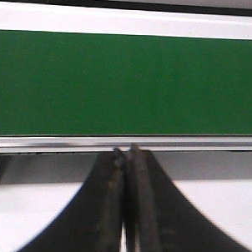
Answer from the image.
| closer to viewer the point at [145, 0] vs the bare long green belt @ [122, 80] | the bare long green belt @ [122, 80] |
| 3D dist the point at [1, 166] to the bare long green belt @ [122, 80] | 146 millimetres |
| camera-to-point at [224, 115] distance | 402 millimetres |
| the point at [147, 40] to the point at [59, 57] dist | 106 millimetres |
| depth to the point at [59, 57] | 422 millimetres |
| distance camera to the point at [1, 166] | 408 millimetres |
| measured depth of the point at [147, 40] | 463 millimetres |
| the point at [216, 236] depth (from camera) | 76 millimetres |
